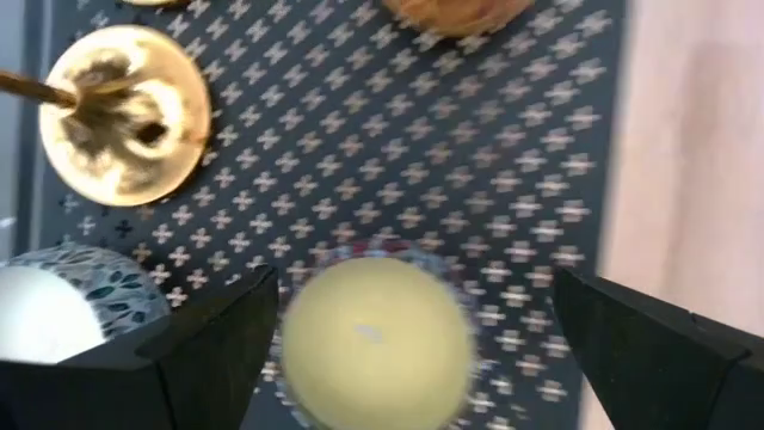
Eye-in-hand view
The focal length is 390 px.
**Is the small yellow candle at pixel (373, 341) left or right of the robot hand? Reply in plain English.**
The side of the gripper that the small yellow candle at pixel (373, 341) is on is the left.

